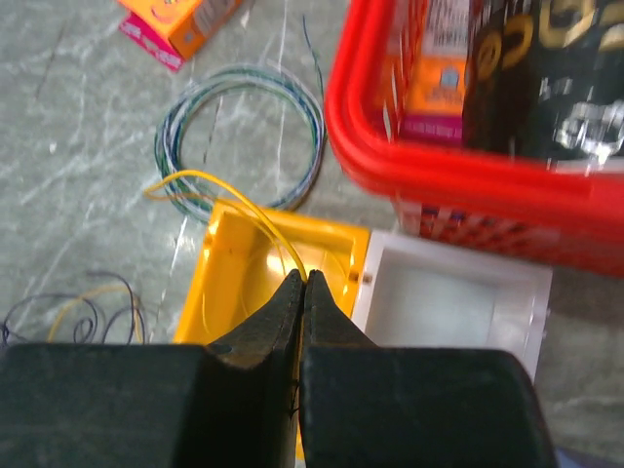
> For this image, determine the depth of point (254, 369). Report lengths in centimeters.
4.3
> I need to know which is nearer the camera, point (557, 19) or point (151, 210).
point (557, 19)
> Can you tell how far point (229, 98) is from the camera, in centimeters?
39.7
